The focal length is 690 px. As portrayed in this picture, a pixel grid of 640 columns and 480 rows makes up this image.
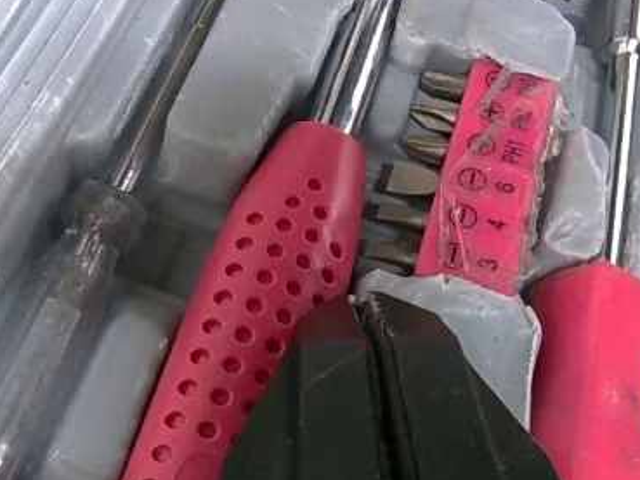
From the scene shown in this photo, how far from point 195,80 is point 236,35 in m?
0.012

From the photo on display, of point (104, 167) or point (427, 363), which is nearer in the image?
point (427, 363)

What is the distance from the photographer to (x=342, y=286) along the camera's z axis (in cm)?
10.2

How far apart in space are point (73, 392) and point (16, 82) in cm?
4.5

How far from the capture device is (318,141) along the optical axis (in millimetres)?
110

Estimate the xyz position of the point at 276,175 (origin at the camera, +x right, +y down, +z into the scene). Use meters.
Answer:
(-0.007, -0.010, 0.105)

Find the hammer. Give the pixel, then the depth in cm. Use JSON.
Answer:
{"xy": [349, 44], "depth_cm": 12.5}

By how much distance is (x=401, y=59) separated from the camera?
127 millimetres

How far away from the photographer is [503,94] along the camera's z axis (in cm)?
12.5

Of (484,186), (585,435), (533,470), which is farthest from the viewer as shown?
(484,186)

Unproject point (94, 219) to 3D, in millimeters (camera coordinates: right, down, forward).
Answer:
(-33, -3, 100)

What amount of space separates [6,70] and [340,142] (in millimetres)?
51

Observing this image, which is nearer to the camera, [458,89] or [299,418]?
[299,418]

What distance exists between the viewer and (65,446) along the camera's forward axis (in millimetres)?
88

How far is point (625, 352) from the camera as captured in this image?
0.329 ft

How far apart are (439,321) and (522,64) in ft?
0.204

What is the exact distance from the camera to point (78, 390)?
0.092 m

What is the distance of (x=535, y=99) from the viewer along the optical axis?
0.126 meters
